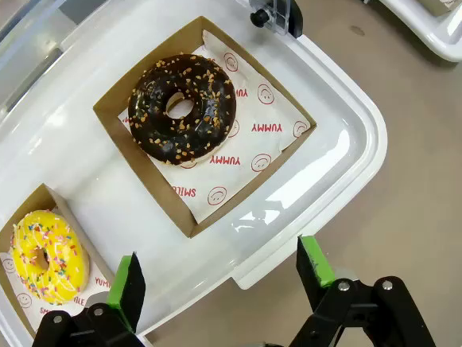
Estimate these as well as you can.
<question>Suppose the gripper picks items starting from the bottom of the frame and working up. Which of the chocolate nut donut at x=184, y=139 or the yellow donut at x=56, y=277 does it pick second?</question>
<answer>the chocolate nut donut</answer>
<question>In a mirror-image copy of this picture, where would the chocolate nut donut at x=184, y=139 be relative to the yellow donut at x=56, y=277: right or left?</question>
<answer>left</answer>
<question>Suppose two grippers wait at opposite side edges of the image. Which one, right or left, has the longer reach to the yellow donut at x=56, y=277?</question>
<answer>right</answer>
